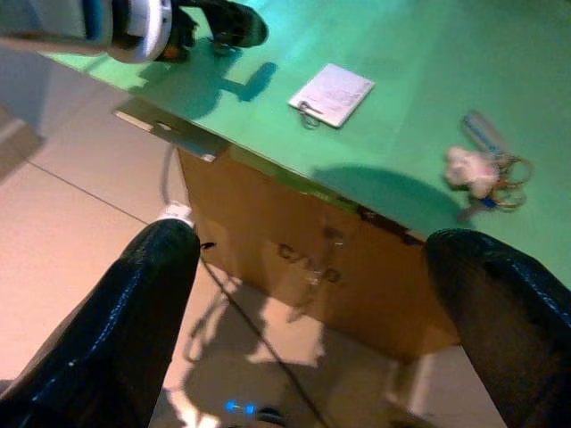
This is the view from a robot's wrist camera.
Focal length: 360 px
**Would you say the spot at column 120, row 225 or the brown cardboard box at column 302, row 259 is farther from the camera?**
the spot at column 120, row 225

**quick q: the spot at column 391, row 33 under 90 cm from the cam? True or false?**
true

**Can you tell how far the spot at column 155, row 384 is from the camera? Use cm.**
around 7.4 cm

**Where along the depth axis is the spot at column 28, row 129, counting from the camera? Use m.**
around 0.888 m

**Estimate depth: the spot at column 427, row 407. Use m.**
around 0.587 m

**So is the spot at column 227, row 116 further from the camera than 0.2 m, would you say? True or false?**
true

